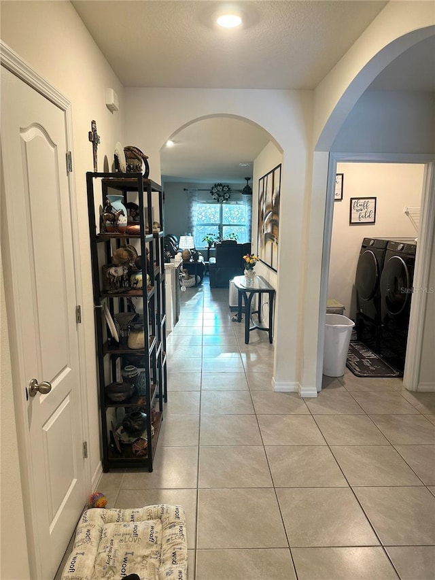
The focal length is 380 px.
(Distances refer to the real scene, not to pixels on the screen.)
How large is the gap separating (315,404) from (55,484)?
2180 mm

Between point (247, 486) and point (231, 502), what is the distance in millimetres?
159

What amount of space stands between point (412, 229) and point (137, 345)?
3.96 meters

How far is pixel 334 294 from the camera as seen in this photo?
16.0 feet

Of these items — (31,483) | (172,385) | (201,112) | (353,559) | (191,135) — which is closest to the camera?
(31,483)

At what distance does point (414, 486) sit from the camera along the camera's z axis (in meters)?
2.19

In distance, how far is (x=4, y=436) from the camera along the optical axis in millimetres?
1212

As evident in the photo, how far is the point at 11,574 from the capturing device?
123cm

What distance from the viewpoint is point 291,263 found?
320 cm

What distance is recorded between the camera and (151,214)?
2.45 meters

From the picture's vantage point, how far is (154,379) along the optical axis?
8.42ft

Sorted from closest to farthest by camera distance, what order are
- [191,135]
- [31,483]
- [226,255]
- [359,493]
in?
[31,483] → [359,493] → [191,135] → [226,255]

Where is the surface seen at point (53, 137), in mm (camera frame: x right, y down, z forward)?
(-685, -638, 1577)

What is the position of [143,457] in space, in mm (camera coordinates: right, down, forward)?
(-458, 1032, 2324)

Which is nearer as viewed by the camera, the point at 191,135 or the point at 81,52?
the point at 81,52

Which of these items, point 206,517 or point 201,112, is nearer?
point 206,517

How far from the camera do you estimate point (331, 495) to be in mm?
2111

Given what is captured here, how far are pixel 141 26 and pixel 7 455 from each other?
2.05 meters

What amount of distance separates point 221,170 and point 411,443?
6.49 meters

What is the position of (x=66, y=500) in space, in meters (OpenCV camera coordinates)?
(-0.69, 0.97, 1.74)

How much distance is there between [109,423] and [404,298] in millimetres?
2892

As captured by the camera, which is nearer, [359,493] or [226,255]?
[359,493]

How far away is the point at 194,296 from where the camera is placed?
7.66 metres
